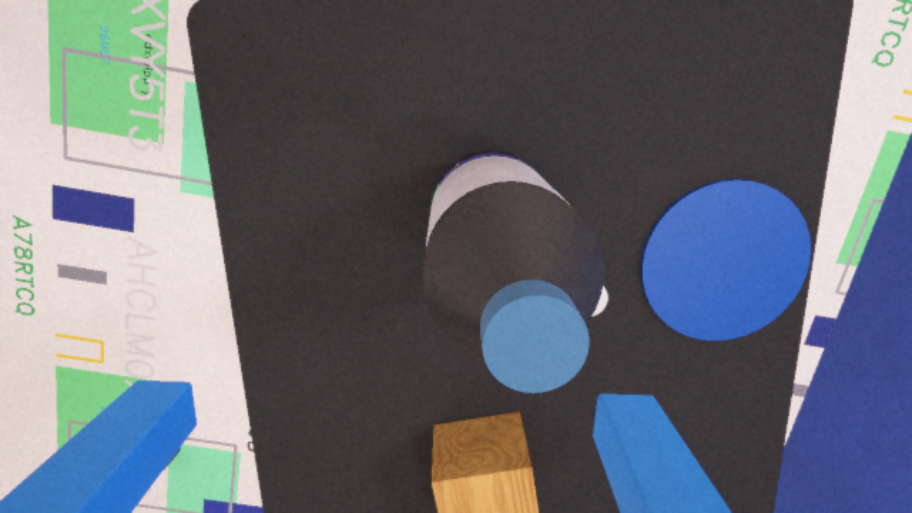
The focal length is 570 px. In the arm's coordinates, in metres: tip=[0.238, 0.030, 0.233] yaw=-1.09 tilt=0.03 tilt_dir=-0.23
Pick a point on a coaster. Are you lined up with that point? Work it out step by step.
Coaster: at (726, 260)
Where the gripper would land: (431, 183)
Offset right in the image ≈ 0.179 m
Offset up in the image ≈ -0.042 m
Image right, in the arm's axes = (cos(yaw), sin(yaw)) = (cos(-1.09), sin(-1.09)) = (0.462, -0.887)
Image up, in the arm's axes = (-sin(yaw), cos(yaw)) = (0.887, 0.462)
Move = offset right * image right + offset up * image up = 0.179 * (0.462, -0.887) + (-0.042) * (0.887, 0.462) = (0.045, -0.178) m
Goal = tip + move = (0.238, 0.030) + (0.045, -0.178) = (0.283, -0.148) m
Length of the move = sqrt(0.045^2 + (-0.178)^2) = 0.184 m
Lined up (within 0.02 m)? 0.184 >= 0.02, so no
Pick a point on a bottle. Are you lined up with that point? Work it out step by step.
Bottle: at (500, 252)
Where the gripper would land: (431, 183)
Offset right in the image ≈ 0.026 m
Offset up in the image ≈ 0.003 m
Image right, in the arm's axes = (cos(yaw), sin(yaw)) = (cos(-1.09), sin(-1.09)) = (0.462, -0.887)
Image up, in the arm's axes = (-sin(yaw), cos(yaw)) = (0.887, 0.462)
Move = offset right * image right + offset up * image up = 0.026 * (0.462, -0.887) + 0.003 * (0.887, 0.462) = (0.015, -0.022) m
Goal = tip + move = (0.238, 0.030) + (0.015, -0.022) = (0.253, 0.008) m
Length of the move = sqrt(0.015^2 + (-0.022)^2) = 0.027 m
Lined up (within 0.02 m)? 0.027 >= 0.02, so no
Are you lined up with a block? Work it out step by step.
Block: at (483, 466)
Where the gripper would land: (431, 183)
Offset right in the image ≈ 0.034 m
Offset up in the image ≈ -0.157 m
Image right, in the arm's axes = (cos(yaw), sin(yaw)) = (cos(-1.09), sin(-1.09)) = (0.462, -0.887)
Image up, in the arm's axes = (-sin(yaw), cos(yaw)) = (0.887, 0.462)
Move = offset right * image right + offset up * image up = 0.034 * (0.462, -0.887) + (-0.157) * (0.887, 0.462) = (-0.124, -0.103) m
Goal = tip + move = (0.238, 0.030) + (-0.124, -0.103) = (0.114, -0.073) m
Length of the move = sqrt((-0.124)^2 + (-0.103)^2) = 0.161 m
Lined up (within 0.02 m)? 0.161 >= 0.02, so no
